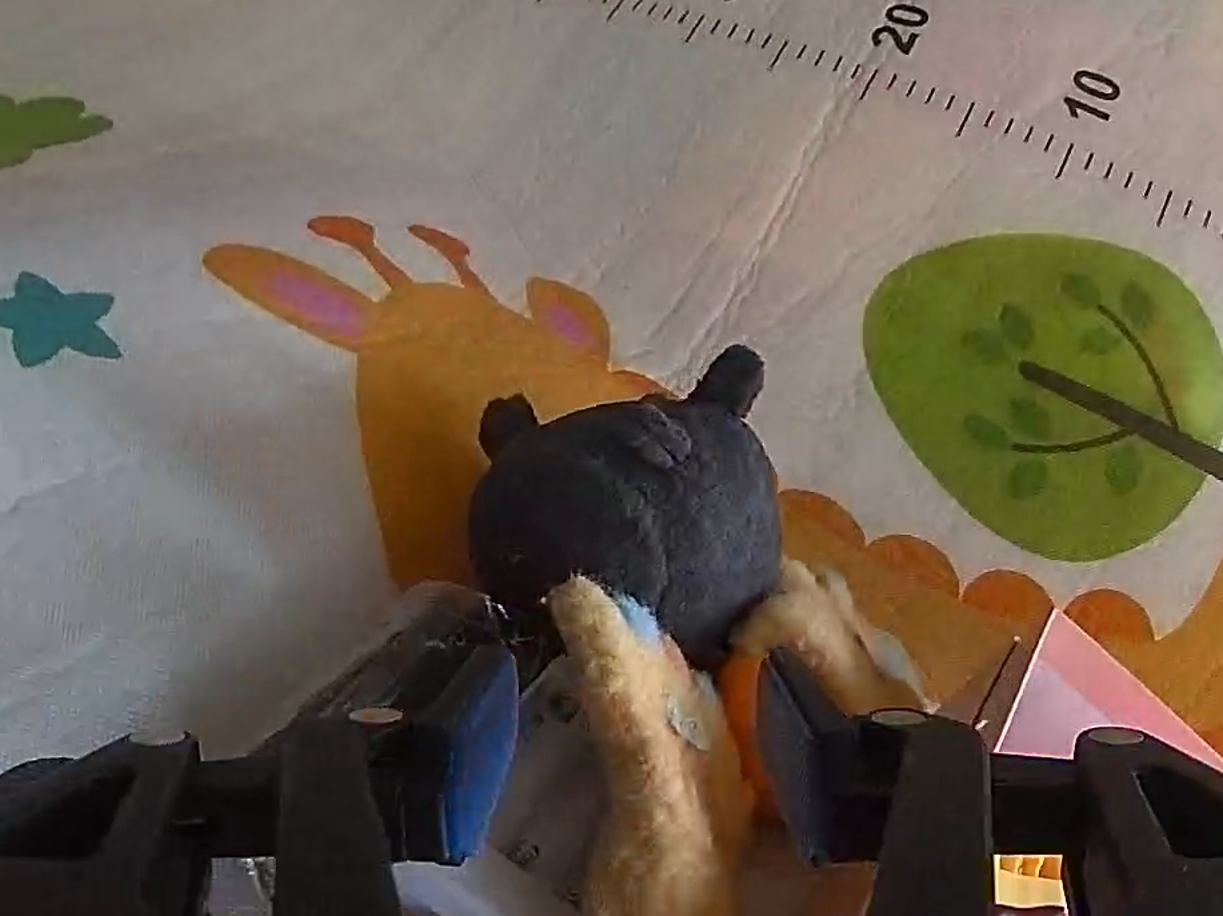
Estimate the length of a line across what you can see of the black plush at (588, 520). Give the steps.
Real span ≈ 7.7 cm
Edges: (470, 534), (776, 499)
Apparent span = √((776 - 470)² + (534 - 499)²) = 308 px
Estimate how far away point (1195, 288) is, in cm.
37.1
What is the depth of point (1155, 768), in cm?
8.0
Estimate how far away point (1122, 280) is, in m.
0.381
